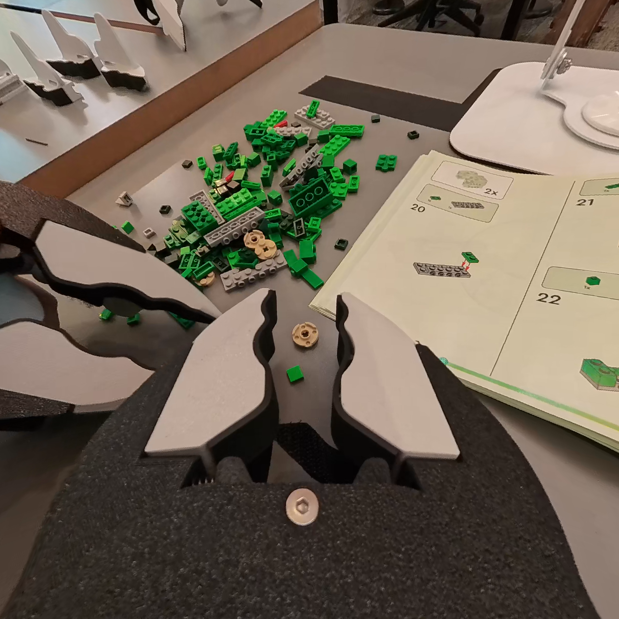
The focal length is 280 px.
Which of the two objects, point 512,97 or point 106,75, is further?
point 106,75

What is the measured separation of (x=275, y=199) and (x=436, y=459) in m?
0.220

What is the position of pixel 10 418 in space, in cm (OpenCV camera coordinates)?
(-10.9, 4.0, 9.8)

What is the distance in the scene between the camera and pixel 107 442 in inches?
2.44

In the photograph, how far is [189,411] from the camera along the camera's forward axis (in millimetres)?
69

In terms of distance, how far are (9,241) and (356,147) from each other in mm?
259

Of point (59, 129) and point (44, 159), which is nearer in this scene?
point (44, 159)

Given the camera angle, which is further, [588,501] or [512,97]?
[512,97]

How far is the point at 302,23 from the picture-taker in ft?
1.313

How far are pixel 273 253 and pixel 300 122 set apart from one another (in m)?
0.190

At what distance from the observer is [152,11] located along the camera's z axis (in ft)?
1.418

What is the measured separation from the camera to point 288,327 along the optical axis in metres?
0.179

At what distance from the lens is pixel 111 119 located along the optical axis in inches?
11.60

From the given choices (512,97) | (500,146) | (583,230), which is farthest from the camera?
(512,97)

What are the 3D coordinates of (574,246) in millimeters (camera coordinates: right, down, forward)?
(155, -37, 166)

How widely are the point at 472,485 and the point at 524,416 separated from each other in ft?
0.359

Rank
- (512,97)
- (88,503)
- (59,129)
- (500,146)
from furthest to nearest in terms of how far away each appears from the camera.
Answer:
1. (59,129)
2. (512,97)
3. (500,146)
4. (88,503)

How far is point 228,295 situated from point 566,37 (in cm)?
34.7

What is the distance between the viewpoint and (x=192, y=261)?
21.1 cm

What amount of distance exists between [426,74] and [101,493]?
432mm

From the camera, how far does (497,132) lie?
24.3cm

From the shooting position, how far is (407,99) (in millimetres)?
295

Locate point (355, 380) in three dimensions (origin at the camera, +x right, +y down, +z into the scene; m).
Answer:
(0.013, 0.020, 0.080)
